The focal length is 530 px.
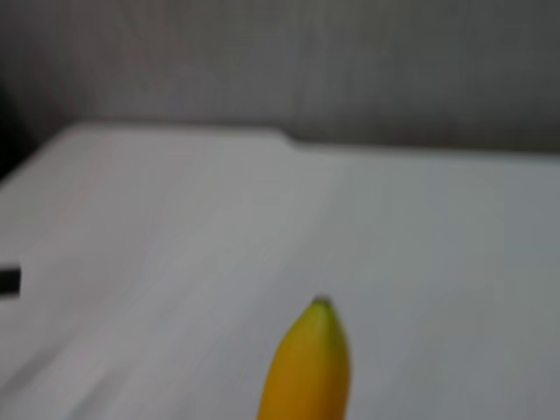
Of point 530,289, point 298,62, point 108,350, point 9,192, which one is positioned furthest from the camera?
point 9,192

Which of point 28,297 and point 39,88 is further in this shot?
point 39,88

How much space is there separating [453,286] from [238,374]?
17.0 cm

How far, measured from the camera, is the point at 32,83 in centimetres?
78.6

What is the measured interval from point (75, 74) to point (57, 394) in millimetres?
459

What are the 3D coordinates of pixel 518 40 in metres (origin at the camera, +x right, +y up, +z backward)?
(0.186, 0.136, -0.427)

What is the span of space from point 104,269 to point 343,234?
0.825 feet

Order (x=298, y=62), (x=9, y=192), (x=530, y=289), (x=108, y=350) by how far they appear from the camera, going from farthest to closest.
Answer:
(x=9, y=192) → (x=298, y=62) → (x=108, y=350) → (x=530, y=289)

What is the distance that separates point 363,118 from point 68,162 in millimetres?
474

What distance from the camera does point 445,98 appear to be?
0.49m

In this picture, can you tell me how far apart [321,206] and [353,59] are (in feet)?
0.47

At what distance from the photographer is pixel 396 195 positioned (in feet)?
1.63

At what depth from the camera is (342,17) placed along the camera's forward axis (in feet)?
1.58

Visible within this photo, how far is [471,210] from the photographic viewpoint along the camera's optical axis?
450 millimetres

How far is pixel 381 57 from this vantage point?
0.49m

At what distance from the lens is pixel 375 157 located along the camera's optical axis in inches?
21.87

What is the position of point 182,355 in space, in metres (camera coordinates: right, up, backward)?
(-0.081, -0.114, -0.418)

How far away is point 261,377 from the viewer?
378mm

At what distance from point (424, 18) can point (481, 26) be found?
4.6cm

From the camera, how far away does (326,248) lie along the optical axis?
1.536 ft

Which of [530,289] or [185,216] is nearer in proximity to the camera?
[530,289]

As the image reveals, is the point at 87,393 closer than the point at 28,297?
Yes

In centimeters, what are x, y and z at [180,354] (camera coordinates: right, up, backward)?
(-8.3, -11.3, -42.0)
